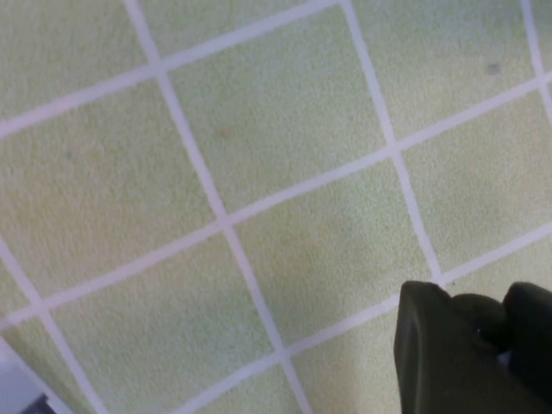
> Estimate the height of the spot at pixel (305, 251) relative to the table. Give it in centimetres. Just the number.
0.0
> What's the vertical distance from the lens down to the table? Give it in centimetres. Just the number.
12.6
